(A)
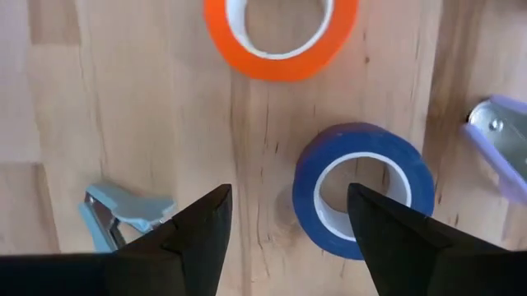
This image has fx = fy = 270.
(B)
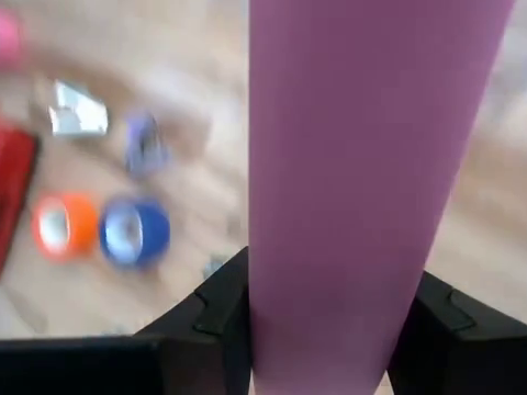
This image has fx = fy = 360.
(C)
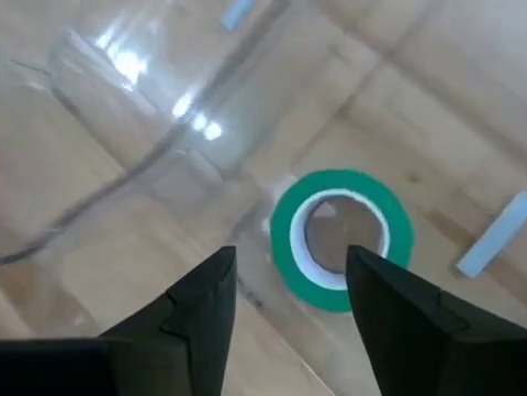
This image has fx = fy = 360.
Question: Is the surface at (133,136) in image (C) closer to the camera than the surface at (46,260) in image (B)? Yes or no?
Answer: yes

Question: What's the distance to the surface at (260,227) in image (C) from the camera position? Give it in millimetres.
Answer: 196 millimetres

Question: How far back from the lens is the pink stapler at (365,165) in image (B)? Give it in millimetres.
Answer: 51 millimetres

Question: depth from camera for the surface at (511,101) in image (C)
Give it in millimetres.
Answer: 164 millimetres

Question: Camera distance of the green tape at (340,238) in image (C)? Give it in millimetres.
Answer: 183 millimetres

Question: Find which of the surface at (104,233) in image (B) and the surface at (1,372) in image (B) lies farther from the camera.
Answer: the surface at (104,233) in image (B)

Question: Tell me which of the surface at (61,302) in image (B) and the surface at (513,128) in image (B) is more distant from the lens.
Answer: the surface at (61,302) in image (B)

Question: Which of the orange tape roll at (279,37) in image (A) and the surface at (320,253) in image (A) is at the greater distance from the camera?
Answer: the surface at (320,253) in image (A)

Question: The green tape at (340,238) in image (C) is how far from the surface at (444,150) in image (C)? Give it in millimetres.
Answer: 65 millimetres

